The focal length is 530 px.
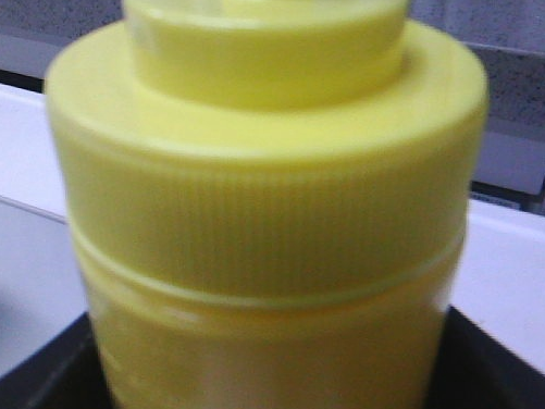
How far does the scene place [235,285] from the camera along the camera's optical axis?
0.202ft

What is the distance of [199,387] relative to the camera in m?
0.072

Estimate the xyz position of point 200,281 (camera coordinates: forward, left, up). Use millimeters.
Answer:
(62, 8, -9)

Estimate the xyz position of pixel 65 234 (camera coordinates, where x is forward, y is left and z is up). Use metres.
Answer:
(0.248, 0.095, -0.014)

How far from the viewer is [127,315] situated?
70 mm

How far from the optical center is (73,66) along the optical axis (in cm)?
7.3

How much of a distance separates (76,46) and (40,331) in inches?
6.01

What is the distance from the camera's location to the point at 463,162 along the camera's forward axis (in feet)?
0.277

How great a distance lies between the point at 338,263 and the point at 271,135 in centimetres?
1.7

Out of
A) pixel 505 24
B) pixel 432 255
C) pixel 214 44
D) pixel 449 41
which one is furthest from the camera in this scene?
pixel 505 24

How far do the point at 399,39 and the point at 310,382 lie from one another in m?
0.046

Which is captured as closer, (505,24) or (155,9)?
(155,9)

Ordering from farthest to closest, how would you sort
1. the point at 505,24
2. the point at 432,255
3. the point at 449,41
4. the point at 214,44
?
the point at 505,24 → the point at 449,41 → the point at 432,255 → the point at 214,44

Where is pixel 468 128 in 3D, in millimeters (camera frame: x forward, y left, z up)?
(83, -30, 12)

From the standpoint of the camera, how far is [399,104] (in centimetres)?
6.8

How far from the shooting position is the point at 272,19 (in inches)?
2.31

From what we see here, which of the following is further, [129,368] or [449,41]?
[449,41]

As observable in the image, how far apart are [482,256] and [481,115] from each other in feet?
0.692

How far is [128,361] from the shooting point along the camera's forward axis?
77mm

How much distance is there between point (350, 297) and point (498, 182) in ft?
0.966

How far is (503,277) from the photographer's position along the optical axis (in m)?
0.276

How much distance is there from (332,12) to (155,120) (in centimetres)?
2.4

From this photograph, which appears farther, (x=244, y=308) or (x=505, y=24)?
(x=505, y=24)
